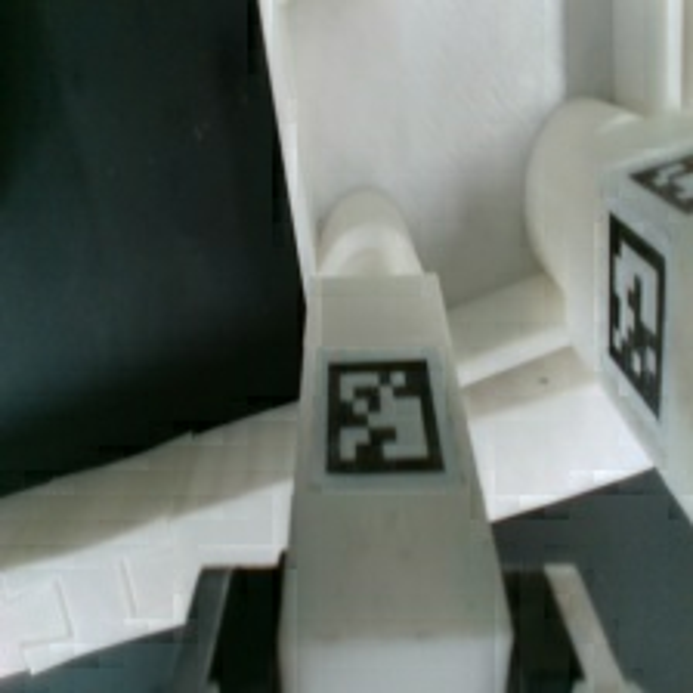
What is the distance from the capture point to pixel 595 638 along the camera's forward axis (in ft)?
0.239

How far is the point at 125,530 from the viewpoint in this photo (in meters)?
0.147

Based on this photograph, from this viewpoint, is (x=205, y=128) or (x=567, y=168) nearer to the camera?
(x=567, y=168)

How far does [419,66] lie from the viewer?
148 millimetres

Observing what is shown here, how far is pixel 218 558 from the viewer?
5.85 inches

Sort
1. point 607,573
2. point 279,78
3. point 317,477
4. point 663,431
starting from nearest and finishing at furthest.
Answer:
point 317,477 < point 663,431 < point 279,78 < point 607,573

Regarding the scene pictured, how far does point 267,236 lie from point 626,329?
4.05 inches

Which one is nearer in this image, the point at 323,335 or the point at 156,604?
the point at 323,335

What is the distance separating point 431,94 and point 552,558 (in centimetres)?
11.2

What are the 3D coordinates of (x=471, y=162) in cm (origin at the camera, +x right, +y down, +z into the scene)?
(3.8, -3.2, 15.5)

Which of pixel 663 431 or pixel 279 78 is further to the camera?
pixel 279 78

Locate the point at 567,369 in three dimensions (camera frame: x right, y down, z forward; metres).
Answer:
(0.063, 0.005, 0.143)

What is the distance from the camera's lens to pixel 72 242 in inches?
6.14

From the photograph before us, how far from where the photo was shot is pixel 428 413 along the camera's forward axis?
0.080 metres

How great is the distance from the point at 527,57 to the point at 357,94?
2.05 inches

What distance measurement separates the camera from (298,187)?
0.128m

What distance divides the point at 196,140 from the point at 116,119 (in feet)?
0.078

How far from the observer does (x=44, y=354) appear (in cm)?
16.3

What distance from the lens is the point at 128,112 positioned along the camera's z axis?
0.149 meters

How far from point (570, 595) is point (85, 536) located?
13.6 cm

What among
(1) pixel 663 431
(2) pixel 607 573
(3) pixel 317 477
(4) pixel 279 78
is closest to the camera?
(3) pixel 317 477

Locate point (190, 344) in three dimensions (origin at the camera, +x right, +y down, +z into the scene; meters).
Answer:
(-0.054, 0.001, 0.165)

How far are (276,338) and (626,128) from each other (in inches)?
4.27
